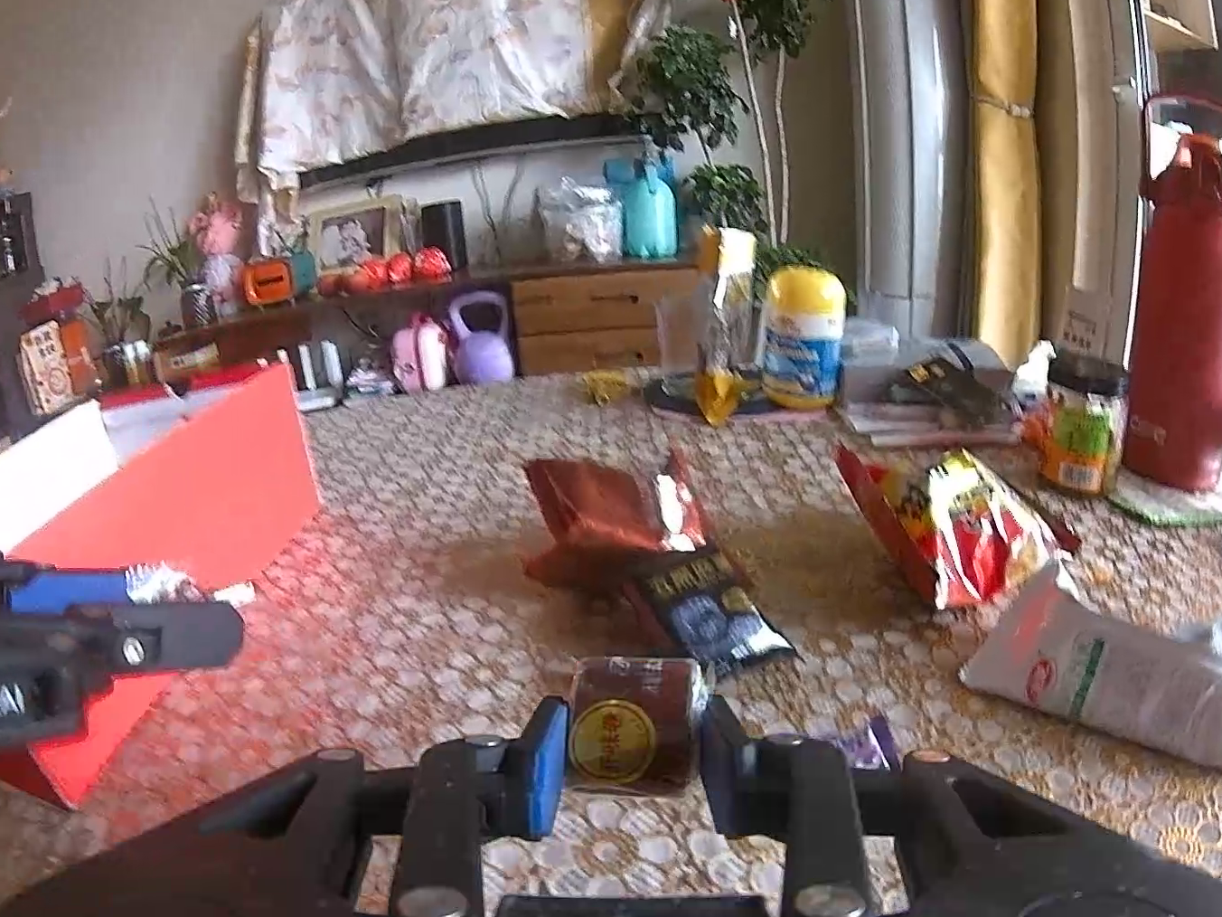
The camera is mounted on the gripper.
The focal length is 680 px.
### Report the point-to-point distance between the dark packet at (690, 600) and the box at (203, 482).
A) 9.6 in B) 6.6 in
A) 9.6 in

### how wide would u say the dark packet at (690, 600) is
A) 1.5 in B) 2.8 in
A) 1.5 in

